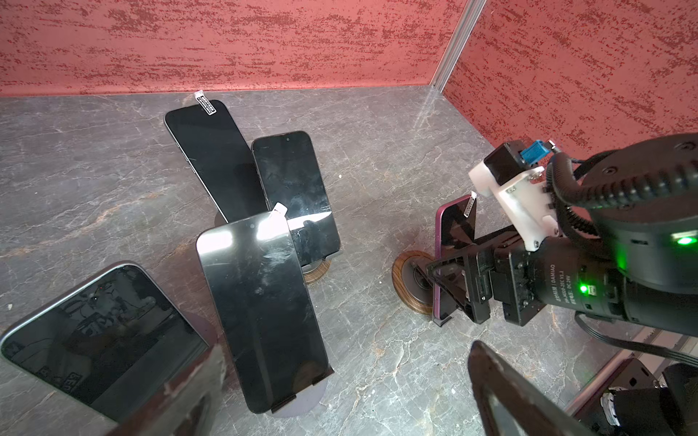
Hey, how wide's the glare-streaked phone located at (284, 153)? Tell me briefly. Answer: Somewhere near 6.9 cm.
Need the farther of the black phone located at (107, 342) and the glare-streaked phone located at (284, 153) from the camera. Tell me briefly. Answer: the glare-streaked phone
